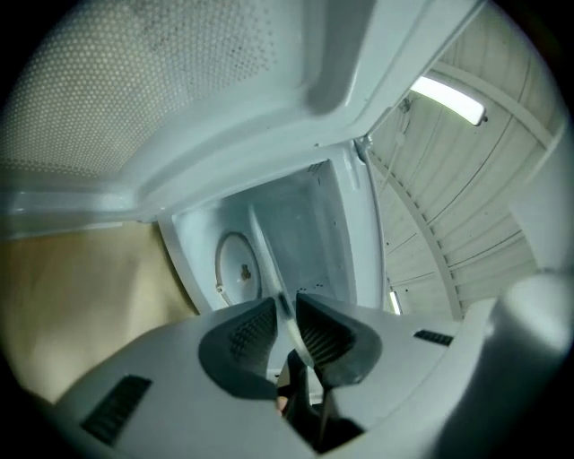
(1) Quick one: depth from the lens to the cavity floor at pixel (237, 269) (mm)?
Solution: 255 millimeters
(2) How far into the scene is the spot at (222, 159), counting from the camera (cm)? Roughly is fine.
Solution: 8 centimeters
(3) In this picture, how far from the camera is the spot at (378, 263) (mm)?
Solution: 125 millimeters
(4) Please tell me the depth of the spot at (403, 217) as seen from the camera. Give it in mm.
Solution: 2174 millimeters
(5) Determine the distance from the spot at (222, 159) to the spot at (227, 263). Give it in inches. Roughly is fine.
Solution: 8 inches
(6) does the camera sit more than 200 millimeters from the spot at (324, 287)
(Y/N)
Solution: Y
